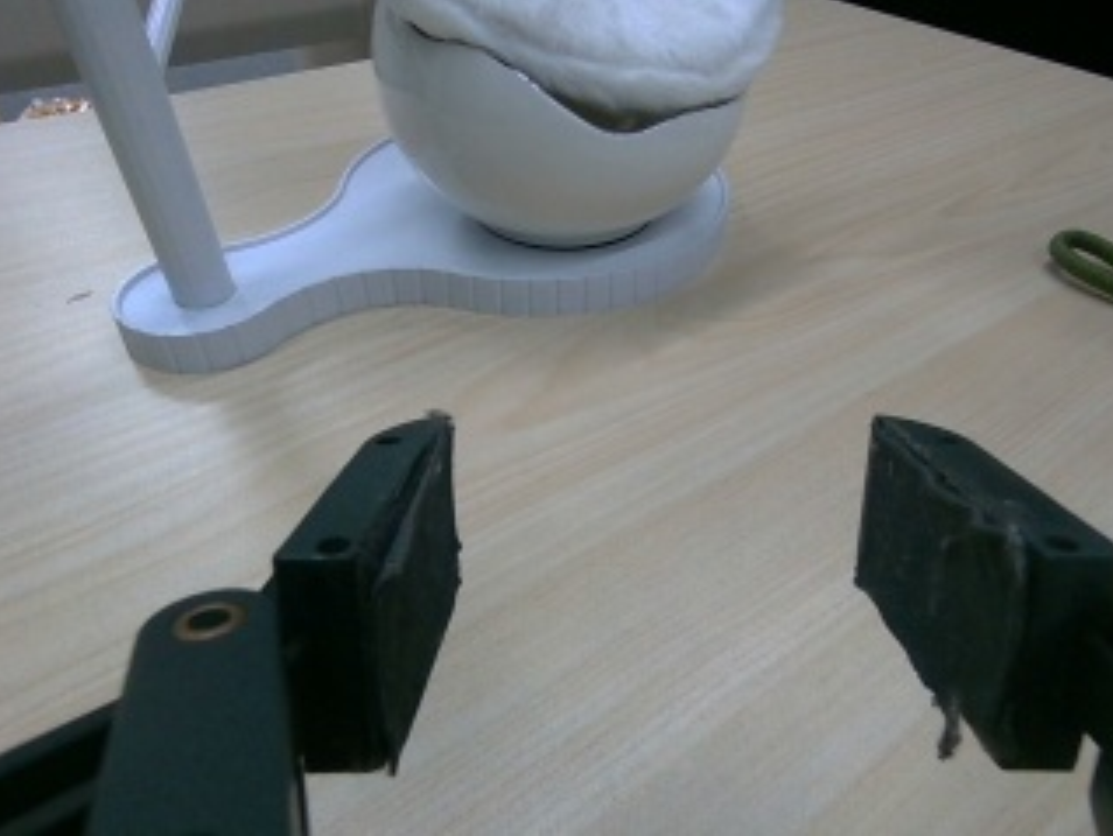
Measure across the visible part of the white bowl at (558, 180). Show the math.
True size ≈ 10.8 cm
Edge pixels: (384, 102), (694, 187)
Size in the image = √((694 - 384)² + (187 - 102)²) = 321 px
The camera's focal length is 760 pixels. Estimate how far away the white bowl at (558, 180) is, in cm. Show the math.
Depth = focal length × true size / size in the image = 760 × 10.8 / 321 = 25.6 cm
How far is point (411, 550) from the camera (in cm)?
8.0
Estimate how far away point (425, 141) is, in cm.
24.7
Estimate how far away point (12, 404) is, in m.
0.233
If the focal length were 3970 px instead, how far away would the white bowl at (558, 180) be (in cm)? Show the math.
Depth = focal length × true size / size in the image = 3970 × 10.8 / 321 = 133.6 cm
